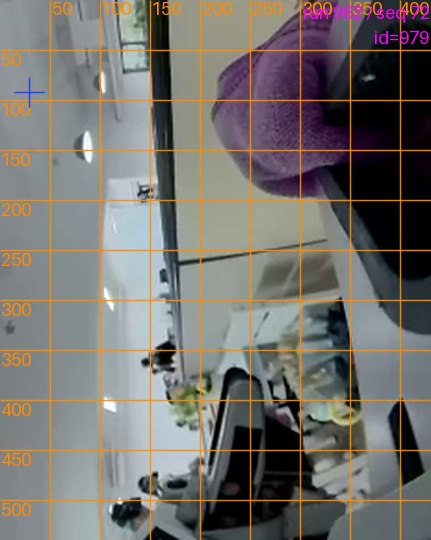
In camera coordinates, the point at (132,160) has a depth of 17.4 ft.
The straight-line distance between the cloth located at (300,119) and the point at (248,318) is 3.0 ft.
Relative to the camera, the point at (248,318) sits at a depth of 3.2 ft.
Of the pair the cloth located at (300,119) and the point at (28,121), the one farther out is the point at (28,121).
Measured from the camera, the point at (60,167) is 15.0 ft away.
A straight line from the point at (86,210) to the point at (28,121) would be 6.2 ft long.
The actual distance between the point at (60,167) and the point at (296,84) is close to 18.5 ft.
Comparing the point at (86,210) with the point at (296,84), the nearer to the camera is the point at (296,84).
